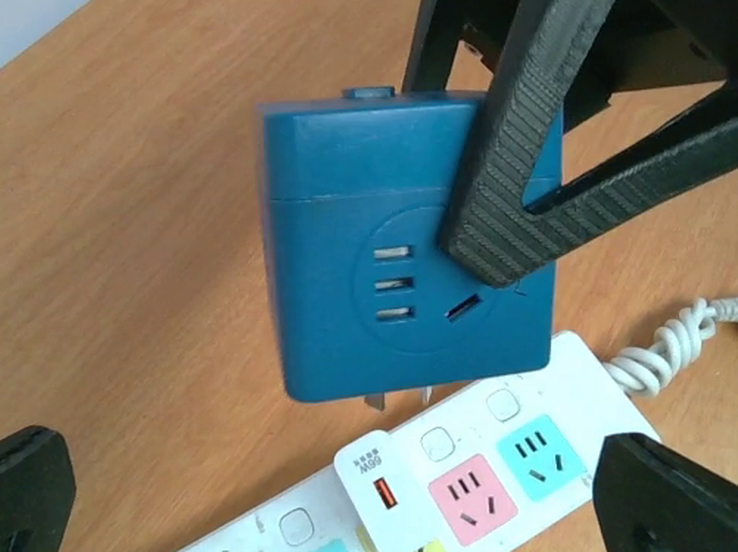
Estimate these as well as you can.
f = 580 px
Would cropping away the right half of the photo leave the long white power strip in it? No.
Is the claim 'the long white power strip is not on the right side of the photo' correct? No.
